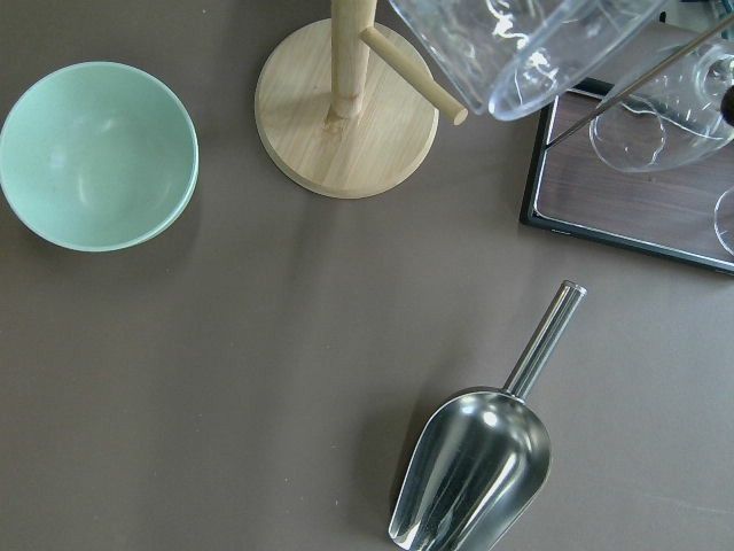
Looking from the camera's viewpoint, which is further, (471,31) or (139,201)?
(139,201)

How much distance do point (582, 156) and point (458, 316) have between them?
172 millimetres

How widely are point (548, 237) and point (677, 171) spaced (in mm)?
128

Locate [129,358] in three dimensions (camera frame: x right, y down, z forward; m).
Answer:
(-0.184, 0.065, 0.409)

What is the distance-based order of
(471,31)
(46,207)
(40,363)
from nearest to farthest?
(471,31) < (46,207) < (40,363)

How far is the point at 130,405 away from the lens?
406 mm

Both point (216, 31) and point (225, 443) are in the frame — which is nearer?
point (225, 443)

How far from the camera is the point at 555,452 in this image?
42.9 cm

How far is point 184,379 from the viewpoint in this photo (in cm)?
41.1

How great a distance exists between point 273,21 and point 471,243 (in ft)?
0.81

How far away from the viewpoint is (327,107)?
42.6 centimetres

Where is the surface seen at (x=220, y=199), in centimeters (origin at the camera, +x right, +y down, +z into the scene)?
(-11.8, -6.0, 42.5)

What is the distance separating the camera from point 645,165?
38.2 cm

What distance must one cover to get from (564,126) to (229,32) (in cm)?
29.0

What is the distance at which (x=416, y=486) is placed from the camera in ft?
1.30

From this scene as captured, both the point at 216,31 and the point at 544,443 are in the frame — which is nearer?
the point at 544,443

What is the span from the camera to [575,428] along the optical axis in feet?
1.42

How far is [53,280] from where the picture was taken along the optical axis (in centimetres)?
40.9

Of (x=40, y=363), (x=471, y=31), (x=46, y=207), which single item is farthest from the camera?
(x=40, y=363)

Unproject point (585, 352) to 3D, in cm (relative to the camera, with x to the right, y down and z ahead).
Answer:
(17.9, 6.5, 43.7)

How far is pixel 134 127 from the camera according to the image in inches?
16.03

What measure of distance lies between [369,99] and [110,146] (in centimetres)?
20.6

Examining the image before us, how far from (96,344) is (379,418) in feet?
0.74
